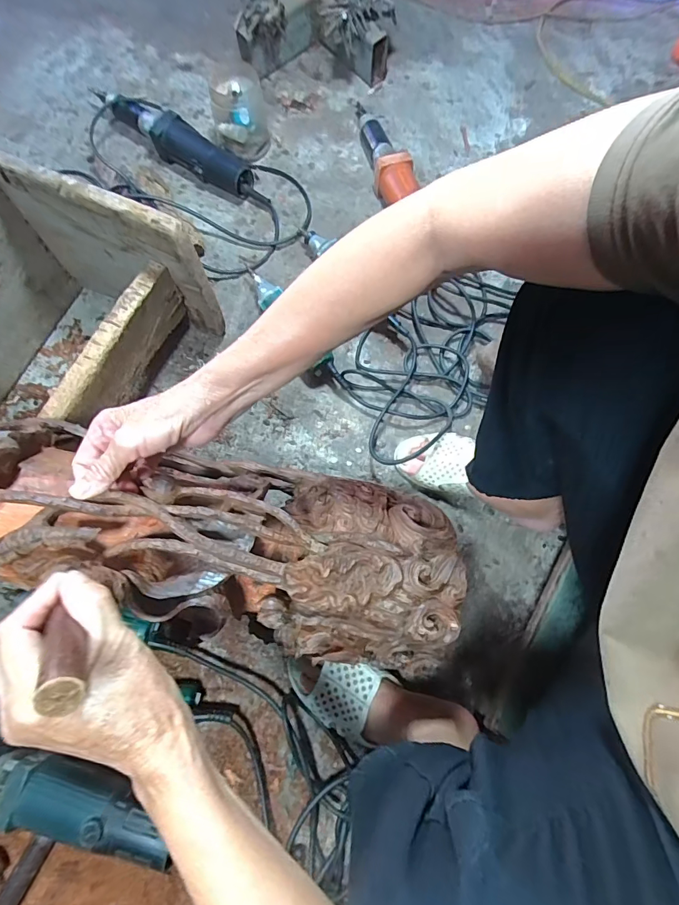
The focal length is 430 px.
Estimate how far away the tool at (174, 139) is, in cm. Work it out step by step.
Edges: (97, 93), (247, 196)
Actual size parallel to the image plane ≈ 34.5 cm
Size in the image = √((247 − 97)² + (196 − 93)²) = 182 px
Depth = focal length × actual size ÷ size in the image = 430 × 34.5 ÷ 182 = 81.5 cm
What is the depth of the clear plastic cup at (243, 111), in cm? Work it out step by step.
Edges: (232, 60), (248, 160)
Actual size parallel to the image plane ≈ 18.6 cm
Size in the image = √((248 − 232)² + (160 − 60)²) = 101 px
Depth = focal length × actual size ÷ size in the image = 430 × 18.6 ÷ 101 = 79.2 cm
